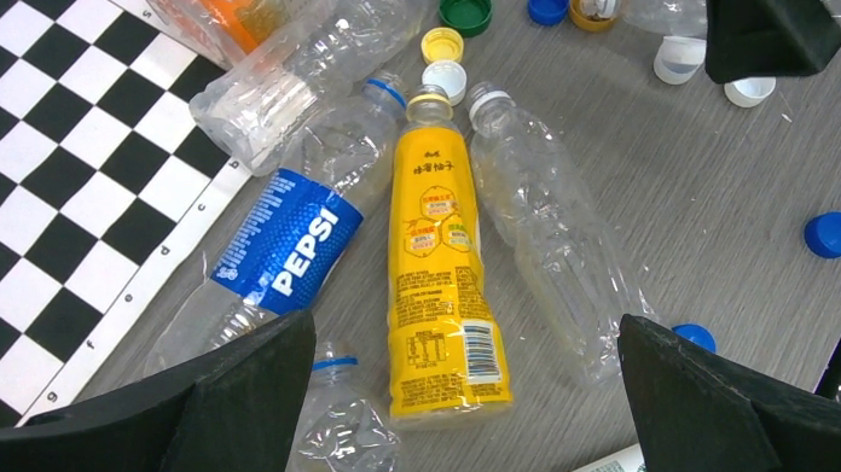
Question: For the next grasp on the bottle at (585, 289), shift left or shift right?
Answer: Right.

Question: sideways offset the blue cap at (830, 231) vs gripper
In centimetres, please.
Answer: Right by 23.9 cm.

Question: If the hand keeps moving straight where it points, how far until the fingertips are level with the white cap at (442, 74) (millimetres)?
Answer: 254 mm.

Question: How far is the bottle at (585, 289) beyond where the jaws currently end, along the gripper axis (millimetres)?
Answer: 88 mm.

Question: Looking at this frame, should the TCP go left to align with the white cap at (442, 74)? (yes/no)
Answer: Yes.

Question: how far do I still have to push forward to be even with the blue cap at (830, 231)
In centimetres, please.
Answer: 15.0 cm.

